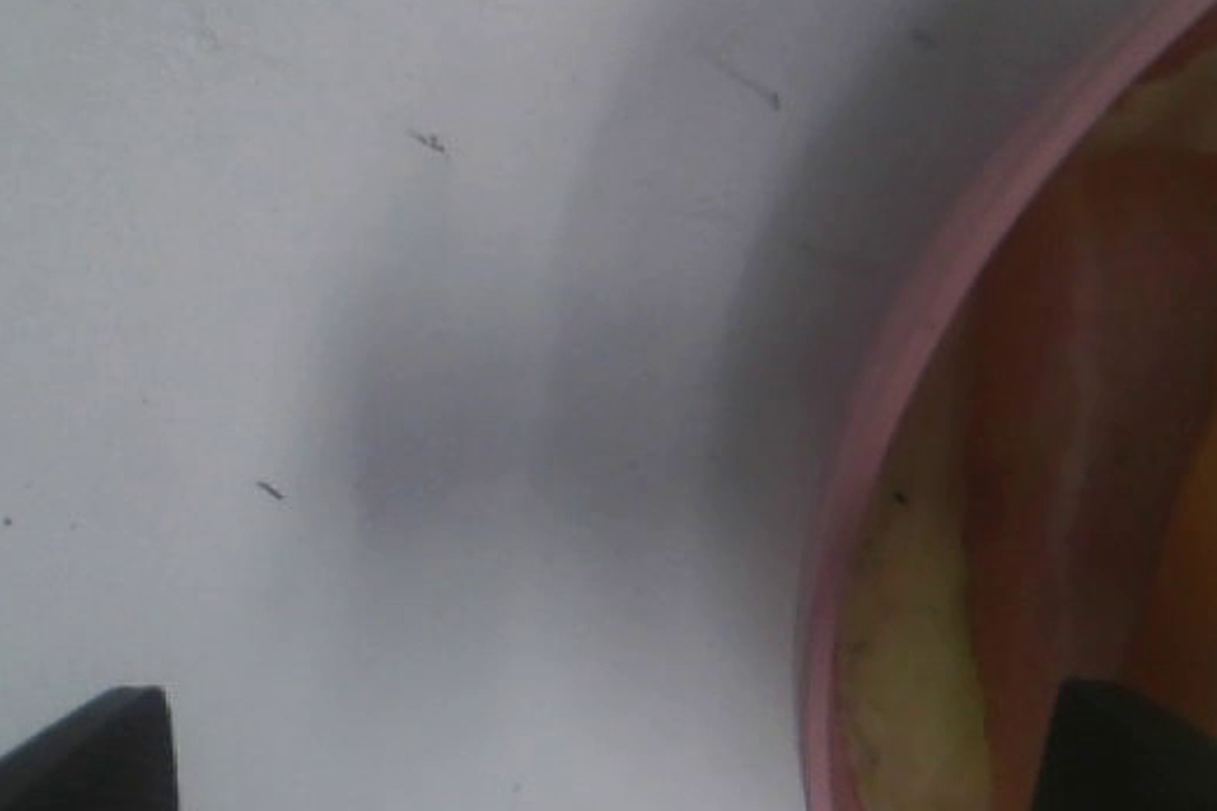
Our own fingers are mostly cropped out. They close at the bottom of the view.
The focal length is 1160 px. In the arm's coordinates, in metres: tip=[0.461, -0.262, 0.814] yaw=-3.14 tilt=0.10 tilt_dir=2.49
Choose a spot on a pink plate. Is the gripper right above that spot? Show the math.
Pink plate: at (856, 585)
Going straight down, the gripper lands at: (571, 505)
Offset right in the image ≈ 0.039 m
Offset up in the image ≈ -0.004 m
Image right, in the arm's axes = (cos(yaw), sin(yaw)) = (cos(-3.14), sin(-3.14)) = (-1.000, -0.002)
Image up, in the arm's axes = (-sin(yaw), cos(yaw)) = (0.002, -1.000)
Move = offset right * image right + offset up * image up = 0.039 * (-1.000, -0.002) + (-0.004) * (0.002, -1.000) = (-0.039, 0.004) m
Goal = tip + move = (0.461, -0.262) + (-0.039, 0.004) = (0.422, -0.258) m
Distance to move = sqrt((-0.039)^2 + 0.004^2) = 0.039 m
Lined up (within 0.02 m)? 0.039 >= 0.02, so no
